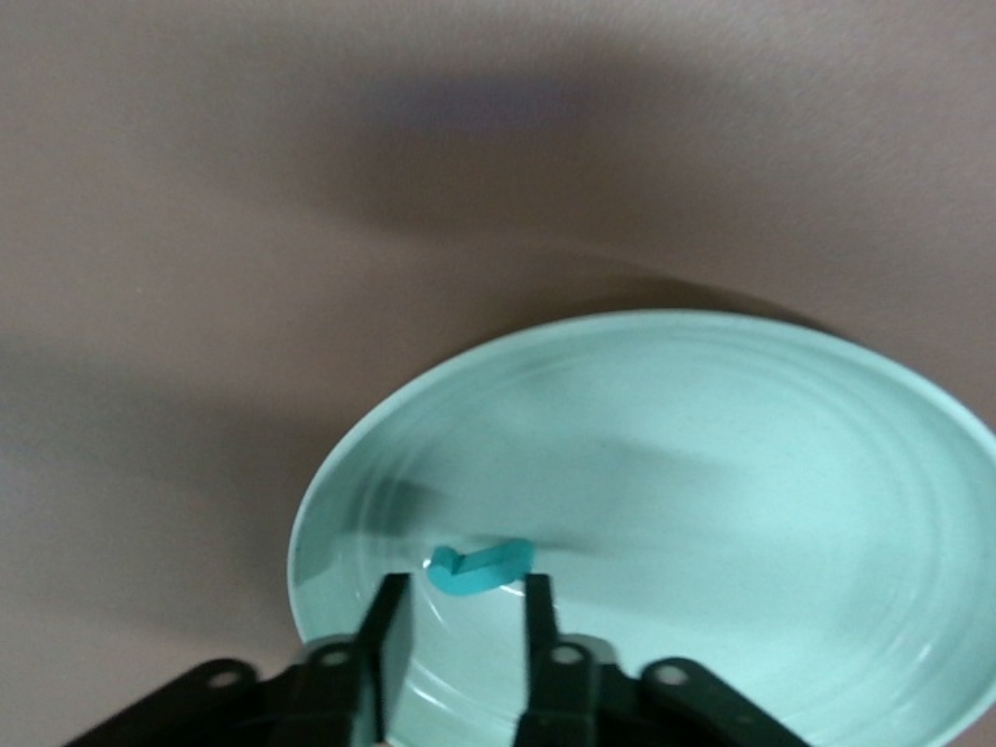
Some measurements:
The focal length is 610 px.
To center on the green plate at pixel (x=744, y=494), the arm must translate right.
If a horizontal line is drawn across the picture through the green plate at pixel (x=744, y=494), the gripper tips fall below it.
